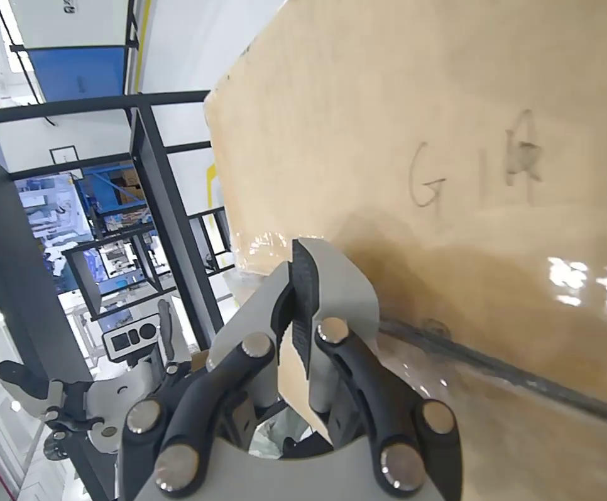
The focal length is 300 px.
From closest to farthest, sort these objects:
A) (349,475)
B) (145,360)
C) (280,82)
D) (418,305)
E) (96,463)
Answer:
(349,475)
(418,305)
(280,82)
(145,360)
(96,463)

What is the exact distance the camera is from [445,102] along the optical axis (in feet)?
0.25

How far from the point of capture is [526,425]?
0.263 feet

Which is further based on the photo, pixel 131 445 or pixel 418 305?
pixel 418 305

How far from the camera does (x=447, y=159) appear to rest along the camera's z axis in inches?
3.11

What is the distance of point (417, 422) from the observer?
0.07 m

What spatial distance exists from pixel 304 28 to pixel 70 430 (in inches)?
12.13

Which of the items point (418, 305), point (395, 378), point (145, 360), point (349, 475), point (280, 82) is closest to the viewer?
point (349, 475)

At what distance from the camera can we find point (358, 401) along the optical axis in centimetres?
7.1

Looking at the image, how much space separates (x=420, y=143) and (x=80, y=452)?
742 mm

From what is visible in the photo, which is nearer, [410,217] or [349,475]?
[349,475]

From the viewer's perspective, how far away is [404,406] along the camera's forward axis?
0.07 metres

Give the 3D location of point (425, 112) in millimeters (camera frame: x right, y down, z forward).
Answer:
(33, -37, 81)

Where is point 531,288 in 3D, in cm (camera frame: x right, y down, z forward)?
(5.4, 1.0, 7.0)

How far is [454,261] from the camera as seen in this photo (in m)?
0.09

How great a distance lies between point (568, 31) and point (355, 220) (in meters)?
0.08

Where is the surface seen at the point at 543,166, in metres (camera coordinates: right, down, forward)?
(0.051, -0.017, 0.061)

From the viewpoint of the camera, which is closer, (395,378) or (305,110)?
(395,378)

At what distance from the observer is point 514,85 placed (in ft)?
0.20

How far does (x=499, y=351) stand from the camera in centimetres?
8.1

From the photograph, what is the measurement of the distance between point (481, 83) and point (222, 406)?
95mm
